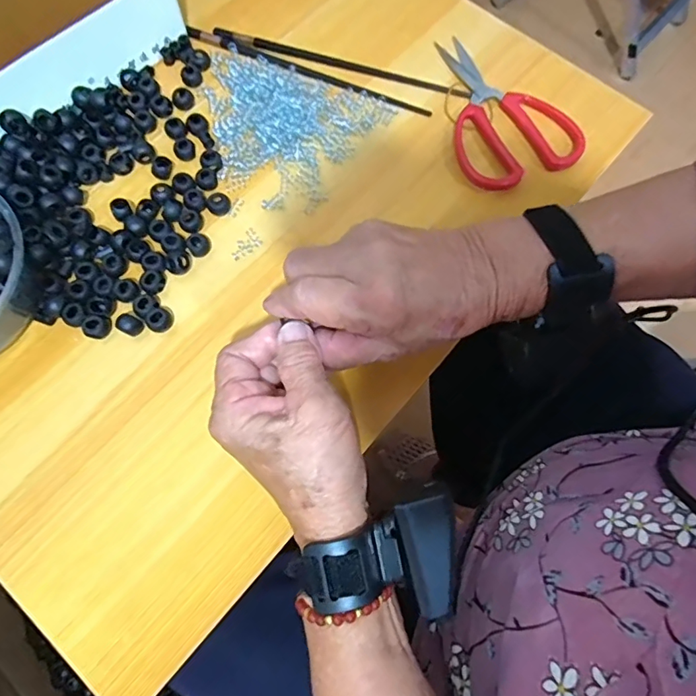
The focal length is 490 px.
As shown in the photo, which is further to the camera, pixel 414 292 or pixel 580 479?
pixel 580 479

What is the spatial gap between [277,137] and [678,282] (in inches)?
12.17

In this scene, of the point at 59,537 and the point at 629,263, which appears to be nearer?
the point at 629,263

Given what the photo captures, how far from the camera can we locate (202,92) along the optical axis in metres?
0.421

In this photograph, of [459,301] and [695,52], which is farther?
[695,52]

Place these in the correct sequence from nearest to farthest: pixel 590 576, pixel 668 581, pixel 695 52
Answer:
1. pixel 668 581
2. pixel 590 576
3. pixel 695 52

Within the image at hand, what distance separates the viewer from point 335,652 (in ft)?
0.809

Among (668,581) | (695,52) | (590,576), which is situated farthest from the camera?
(695,52)

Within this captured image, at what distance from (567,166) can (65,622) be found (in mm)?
491

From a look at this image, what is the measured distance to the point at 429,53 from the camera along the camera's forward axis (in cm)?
44.9

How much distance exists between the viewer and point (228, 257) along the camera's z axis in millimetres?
375

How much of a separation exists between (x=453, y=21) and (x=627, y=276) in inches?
13.15

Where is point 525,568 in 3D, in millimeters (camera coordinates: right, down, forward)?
(111, 138, 304)

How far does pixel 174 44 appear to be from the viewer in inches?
16.89

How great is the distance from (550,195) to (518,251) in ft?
0.526

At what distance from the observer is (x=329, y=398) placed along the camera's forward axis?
0.260m

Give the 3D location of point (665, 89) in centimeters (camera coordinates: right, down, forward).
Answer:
(76.4, -62.3, 117.1)

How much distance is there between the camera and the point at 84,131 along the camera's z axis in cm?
39.1

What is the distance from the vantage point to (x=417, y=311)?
25.4 centimetres

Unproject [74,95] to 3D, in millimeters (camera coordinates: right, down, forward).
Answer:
(-218, -201, 388)

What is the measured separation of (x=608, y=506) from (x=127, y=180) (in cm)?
41.8

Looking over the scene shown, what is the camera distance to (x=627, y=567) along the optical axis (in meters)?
0.250

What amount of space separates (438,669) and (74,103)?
50.5 centimetres
